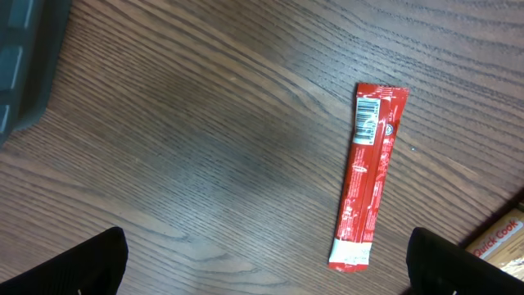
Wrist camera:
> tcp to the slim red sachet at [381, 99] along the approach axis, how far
Looks like 11.3 centimeters.
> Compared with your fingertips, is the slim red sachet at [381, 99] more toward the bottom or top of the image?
The slim red sachet at [381, 99] is nearer the top of the image than the fingertips.
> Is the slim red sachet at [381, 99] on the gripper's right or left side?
Right, I think.
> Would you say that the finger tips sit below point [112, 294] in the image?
No.
